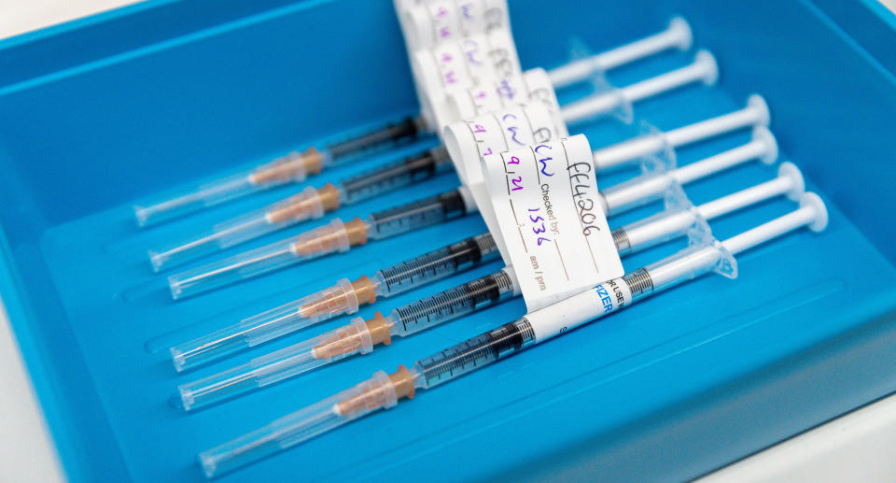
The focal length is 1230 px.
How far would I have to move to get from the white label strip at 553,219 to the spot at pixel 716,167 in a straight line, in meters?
Around 0.054 m, point to point.

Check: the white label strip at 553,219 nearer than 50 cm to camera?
Yes

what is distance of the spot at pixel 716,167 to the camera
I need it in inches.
Around 12.6 in.

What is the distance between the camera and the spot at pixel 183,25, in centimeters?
That's 30.9 cm.

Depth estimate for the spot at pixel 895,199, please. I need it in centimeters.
The spot at pixel 895,199 sits about 29.9 cm away.

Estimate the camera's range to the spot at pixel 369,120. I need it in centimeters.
34.5 cm or so.

